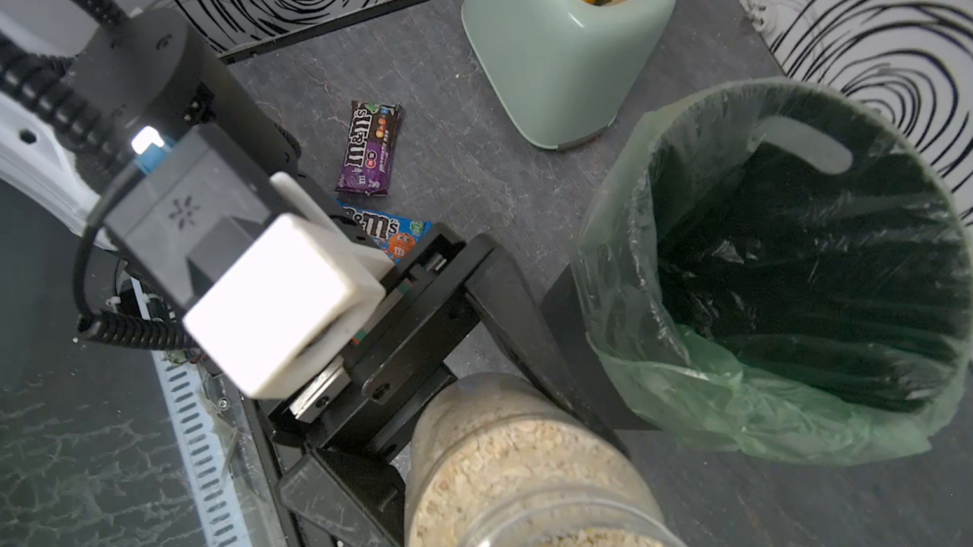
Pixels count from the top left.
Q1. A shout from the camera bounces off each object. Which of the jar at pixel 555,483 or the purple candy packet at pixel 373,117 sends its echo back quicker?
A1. the jar

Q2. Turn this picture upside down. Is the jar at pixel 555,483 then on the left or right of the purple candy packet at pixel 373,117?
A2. left

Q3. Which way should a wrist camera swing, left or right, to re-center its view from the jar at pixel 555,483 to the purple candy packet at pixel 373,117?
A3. left

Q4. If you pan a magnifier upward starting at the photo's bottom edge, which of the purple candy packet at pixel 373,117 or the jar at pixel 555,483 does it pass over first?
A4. the jar

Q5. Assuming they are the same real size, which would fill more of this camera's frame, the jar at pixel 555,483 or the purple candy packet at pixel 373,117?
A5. the jar

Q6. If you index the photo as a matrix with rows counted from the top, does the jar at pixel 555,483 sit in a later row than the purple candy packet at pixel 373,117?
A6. yes

